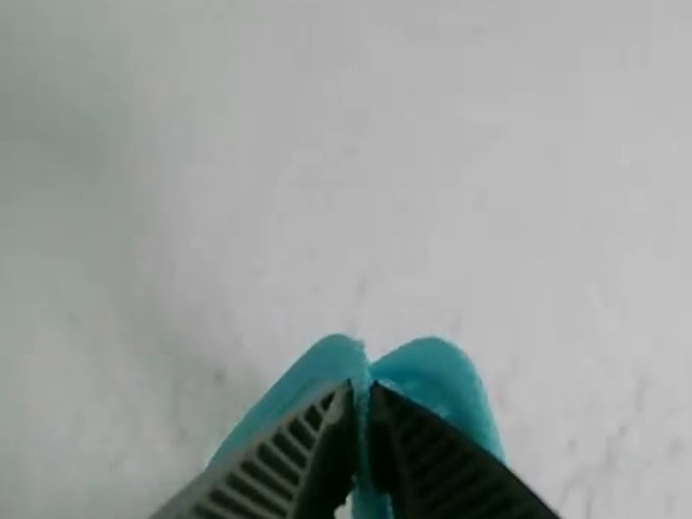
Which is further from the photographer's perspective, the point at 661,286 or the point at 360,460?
the point at 661,286

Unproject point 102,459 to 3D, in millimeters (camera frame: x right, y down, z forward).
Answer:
(-98, 81, 281)

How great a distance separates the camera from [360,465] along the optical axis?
0.125m

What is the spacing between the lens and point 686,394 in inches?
11.89

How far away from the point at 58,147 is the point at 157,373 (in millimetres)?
105

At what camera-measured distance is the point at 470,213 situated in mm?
303

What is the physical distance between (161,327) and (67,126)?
9.5cm

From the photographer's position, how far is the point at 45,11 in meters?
0.300

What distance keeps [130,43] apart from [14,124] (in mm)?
60

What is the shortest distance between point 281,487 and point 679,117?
0.967ft

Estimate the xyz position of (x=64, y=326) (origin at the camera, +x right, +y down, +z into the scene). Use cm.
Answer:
(-11.6, 2.8, 28.7)

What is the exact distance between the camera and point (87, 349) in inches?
11.26

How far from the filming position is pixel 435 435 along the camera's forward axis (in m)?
0.112

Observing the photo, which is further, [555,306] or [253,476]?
[555,306]

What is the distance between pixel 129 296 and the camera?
0.289 m

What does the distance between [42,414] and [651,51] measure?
12.60 inches

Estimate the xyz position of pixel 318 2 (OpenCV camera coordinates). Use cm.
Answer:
(-1.2, -11.8, 30.8)

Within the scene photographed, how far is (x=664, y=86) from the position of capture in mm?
316

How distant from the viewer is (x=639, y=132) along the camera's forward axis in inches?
12.32

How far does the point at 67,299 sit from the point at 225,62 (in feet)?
0.400

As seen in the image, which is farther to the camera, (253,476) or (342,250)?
(342,250)
